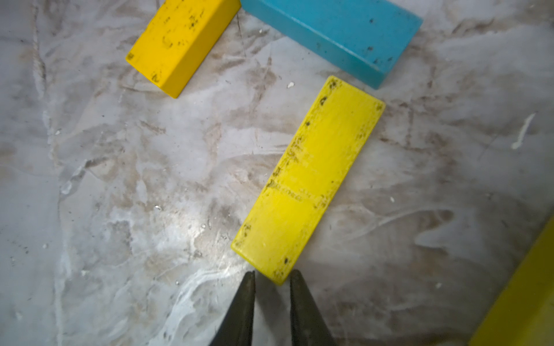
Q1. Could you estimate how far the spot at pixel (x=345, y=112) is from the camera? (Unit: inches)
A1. It's about 3.5 in away.

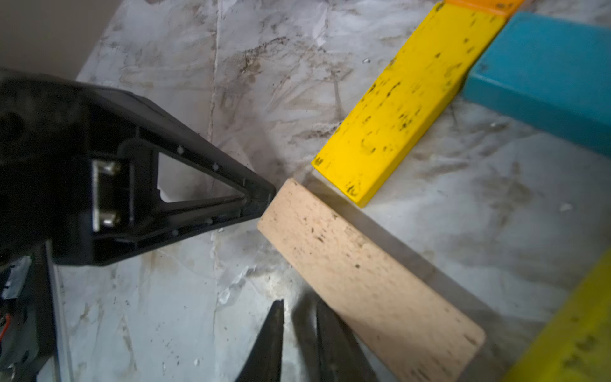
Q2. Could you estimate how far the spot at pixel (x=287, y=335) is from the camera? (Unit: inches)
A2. It's about 4.0 in away.

